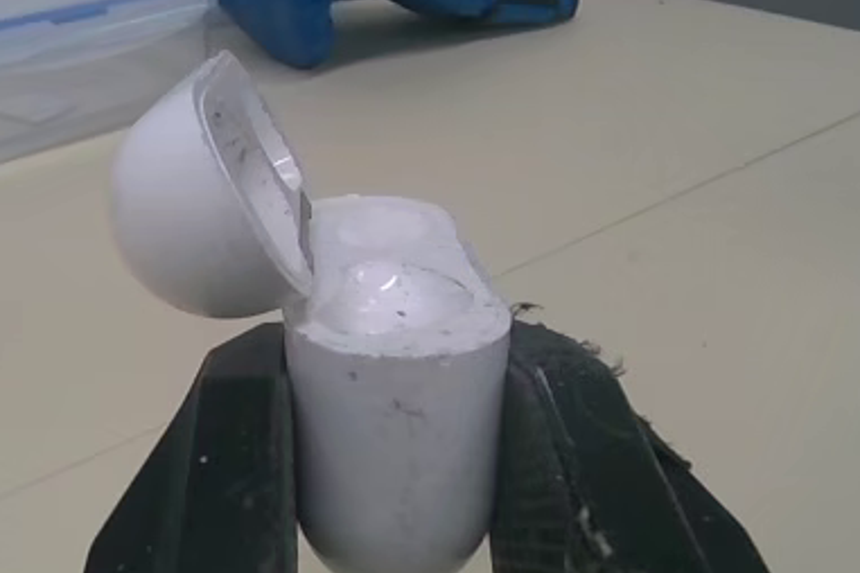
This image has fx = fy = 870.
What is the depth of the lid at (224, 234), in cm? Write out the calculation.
Actual span ~ 2.0 cm
Edges: (155, 107), (265, 309)
Span in the image = sqrt((265 - 155)**2 + (309 - 107)**2) = 230 px
Distance from the camera = focal length * actual span / span in the image = 870 * 2.0 / 230 = 7.6 cm
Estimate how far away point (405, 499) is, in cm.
7.7
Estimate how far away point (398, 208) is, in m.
0.103
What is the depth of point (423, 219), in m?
0.100
